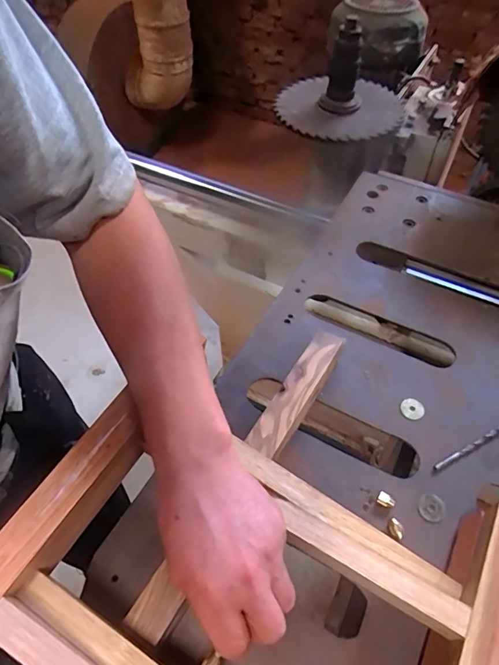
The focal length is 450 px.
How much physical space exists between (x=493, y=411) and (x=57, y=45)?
50.6 centimetres

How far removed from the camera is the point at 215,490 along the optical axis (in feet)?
1.009

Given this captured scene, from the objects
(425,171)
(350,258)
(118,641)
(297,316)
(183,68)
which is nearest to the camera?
(118,641)

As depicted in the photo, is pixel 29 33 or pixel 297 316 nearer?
pixel 29 33

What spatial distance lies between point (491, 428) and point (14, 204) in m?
0.476

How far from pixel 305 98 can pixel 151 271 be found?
63.5 centimetres

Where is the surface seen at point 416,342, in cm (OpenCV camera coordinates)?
(20.1, 1.2, 54.1)

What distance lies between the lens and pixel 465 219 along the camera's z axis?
67.3 centimetres

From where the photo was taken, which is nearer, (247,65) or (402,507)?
(402,507)

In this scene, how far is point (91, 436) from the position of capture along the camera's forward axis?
1.157 feet

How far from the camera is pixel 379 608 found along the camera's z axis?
36.9 centimetres

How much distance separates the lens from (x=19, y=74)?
0.260 metres

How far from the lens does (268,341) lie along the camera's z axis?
0.541 m

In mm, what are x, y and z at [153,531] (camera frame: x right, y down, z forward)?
(-87, 181, 406)

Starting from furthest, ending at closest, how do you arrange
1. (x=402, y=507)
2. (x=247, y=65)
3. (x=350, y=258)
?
(x=247, y=65)
(x=350, y=258)
(x=402, y=507)

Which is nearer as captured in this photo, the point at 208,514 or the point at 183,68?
the point at 208,514

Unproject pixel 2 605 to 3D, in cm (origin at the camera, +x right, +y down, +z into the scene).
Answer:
(-16.0, 17.6, 28.9)

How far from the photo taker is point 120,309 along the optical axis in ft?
1.117

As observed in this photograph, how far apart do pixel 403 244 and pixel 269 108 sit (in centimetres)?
157.5

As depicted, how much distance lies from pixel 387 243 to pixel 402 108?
13.23 inches

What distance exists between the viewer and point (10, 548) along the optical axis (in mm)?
308

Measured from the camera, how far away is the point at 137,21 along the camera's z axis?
1.494 m

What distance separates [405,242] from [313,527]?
45.0 centimetres
